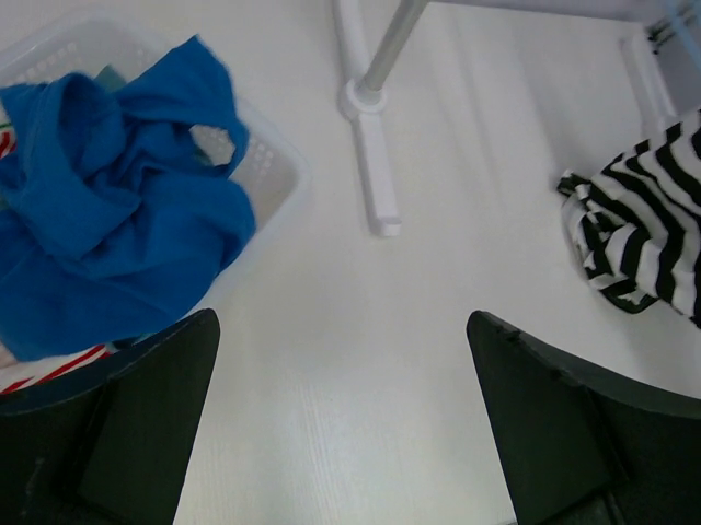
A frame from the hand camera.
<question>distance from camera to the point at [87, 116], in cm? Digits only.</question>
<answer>30.5</answer>
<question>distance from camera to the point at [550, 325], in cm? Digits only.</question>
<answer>54.0</answer>
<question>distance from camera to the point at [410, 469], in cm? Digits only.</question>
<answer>44.5</answer>
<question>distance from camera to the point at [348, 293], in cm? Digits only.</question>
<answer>48.0</answer>
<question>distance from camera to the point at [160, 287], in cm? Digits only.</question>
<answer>31.7</answer>
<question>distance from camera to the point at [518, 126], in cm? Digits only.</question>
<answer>61.9</answer>
